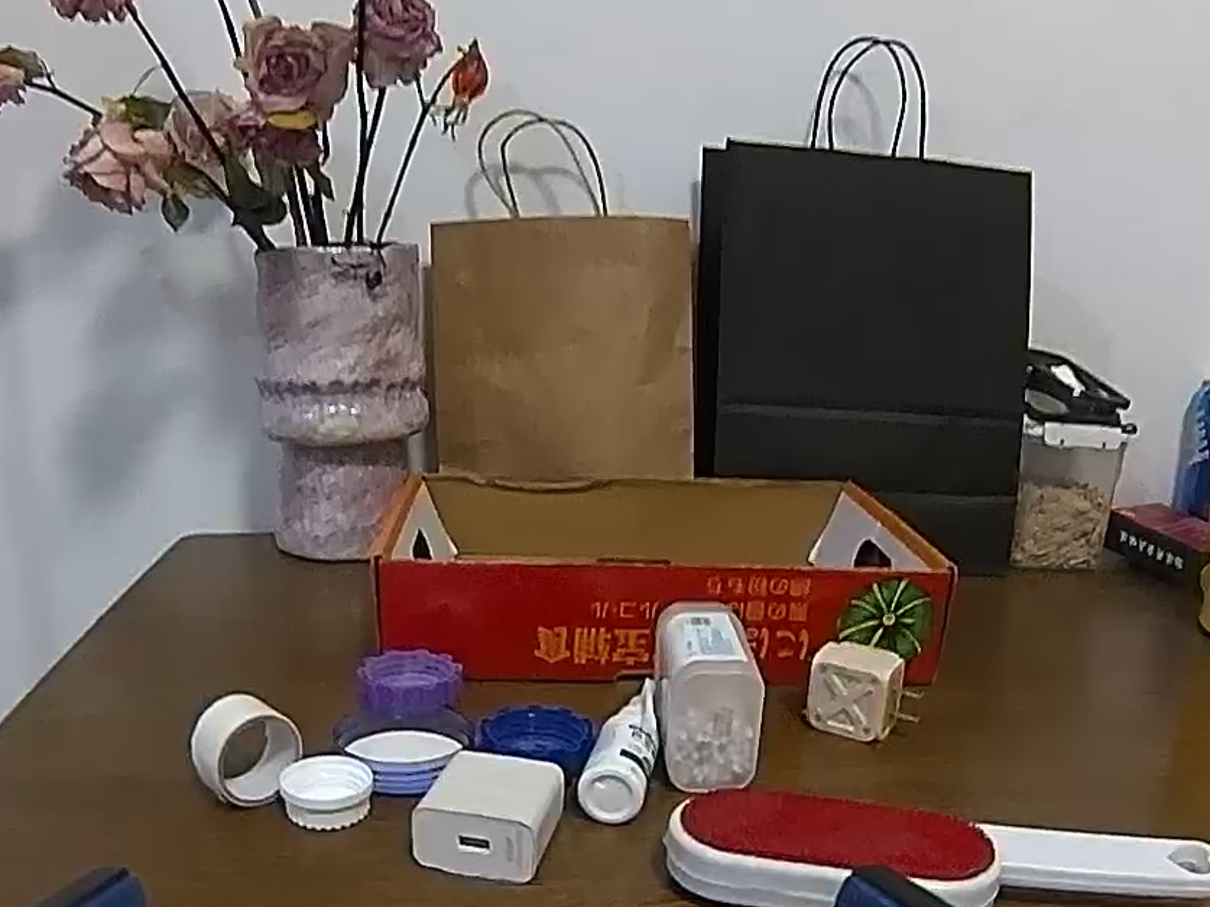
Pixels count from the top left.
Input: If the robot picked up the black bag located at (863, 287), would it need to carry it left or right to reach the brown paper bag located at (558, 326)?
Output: left
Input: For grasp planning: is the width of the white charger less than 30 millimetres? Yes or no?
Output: No
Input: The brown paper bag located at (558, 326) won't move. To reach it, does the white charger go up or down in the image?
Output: up
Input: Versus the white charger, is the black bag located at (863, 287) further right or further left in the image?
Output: right
